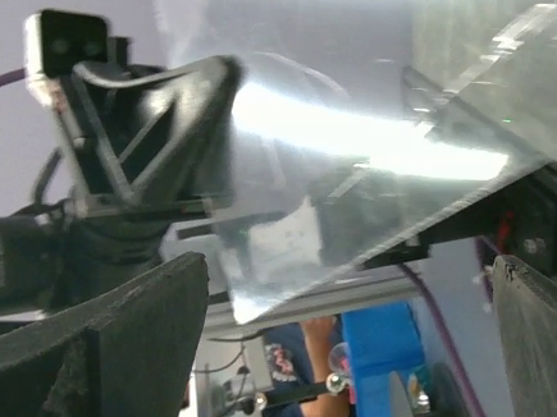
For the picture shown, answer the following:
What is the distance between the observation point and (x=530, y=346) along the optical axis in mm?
106

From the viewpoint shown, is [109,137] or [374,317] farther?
[374,317]

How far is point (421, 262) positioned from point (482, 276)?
25.4cm

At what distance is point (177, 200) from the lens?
28.8 centimetres

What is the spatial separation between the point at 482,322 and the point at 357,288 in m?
0.276

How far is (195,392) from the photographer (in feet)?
2.925

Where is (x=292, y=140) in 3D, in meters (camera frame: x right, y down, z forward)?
(0.007, -0.029, 0.233)

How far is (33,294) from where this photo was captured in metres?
0.335

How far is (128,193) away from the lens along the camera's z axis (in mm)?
279

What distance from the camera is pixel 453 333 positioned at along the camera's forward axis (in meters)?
0.625

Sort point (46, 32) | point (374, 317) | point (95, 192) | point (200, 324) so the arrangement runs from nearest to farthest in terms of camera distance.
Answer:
point (200, 324)
point (95, 192)
point (46, 32)
point (374, 317)

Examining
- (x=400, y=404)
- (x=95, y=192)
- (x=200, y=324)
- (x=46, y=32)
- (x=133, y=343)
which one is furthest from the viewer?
(x=400, y=404)

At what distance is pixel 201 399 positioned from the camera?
35.26 inches

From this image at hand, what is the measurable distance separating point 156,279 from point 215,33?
0.164 metres

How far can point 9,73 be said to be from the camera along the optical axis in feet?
2.153

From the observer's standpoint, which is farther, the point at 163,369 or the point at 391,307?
the point at 391,307

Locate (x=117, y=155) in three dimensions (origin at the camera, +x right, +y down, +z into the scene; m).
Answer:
(-0.078, -0.026, 0.290)

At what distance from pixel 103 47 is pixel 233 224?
0.509 feet

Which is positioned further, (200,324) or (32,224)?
(32,224)

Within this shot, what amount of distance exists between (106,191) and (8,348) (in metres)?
0.211

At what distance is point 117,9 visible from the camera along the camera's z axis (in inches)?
24.73

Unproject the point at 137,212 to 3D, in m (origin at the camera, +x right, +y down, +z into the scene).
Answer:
(-0.067, 0.002, 0.284)

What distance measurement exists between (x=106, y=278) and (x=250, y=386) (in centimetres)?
63.2
